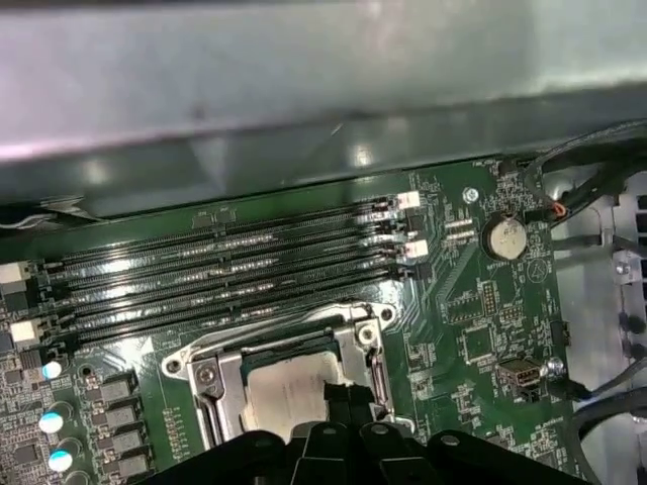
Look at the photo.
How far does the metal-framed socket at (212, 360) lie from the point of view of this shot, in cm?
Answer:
16.4
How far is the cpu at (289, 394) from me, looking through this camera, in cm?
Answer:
16.9
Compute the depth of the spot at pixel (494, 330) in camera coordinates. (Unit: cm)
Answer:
20.1
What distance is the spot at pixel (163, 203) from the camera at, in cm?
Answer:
16.0
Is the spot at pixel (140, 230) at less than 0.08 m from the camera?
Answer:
no
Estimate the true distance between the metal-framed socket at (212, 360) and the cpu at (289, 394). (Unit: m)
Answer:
0.035
